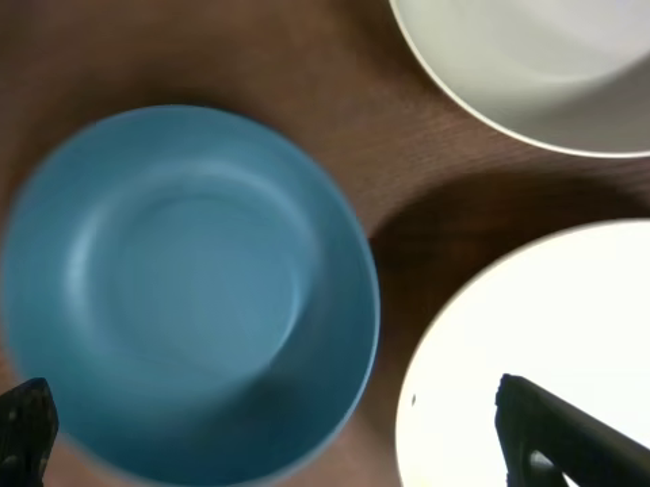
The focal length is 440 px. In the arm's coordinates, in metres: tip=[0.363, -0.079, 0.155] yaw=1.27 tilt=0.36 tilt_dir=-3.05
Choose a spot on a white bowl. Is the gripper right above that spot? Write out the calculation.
White bowl: at (574, 72)
Spot straight below the gripper: (307, 276)
Offset right in the picture ≈ 0.135 m
Offset up in the picture ≈ 0.110 m
Picture right, in the arm's axes = (cos(yaw), sin(yaw)) = (cos(1.27), sin(1.27)) = (0.296, 0.955)
Picture up, in the arm's axes = (-sin(yaw), cos(yaw)) = (-0.955, 0.296)
Move = offset right · picture right + offset up · picture up = 0.135 · (0.296, 0.955) + 0.110 · (-0.955, 0.296) = (-0.065, 0.161) m
New position = tip + move = (0.363, -0.079) + (-0.065, 0.161) = (0.298, 0.082) m
Length of the move = √((-0.065)² + 0.161²) = 0.174 m
Lined up (within 0.02 m)? 0.174 ≥ 0.02, so no
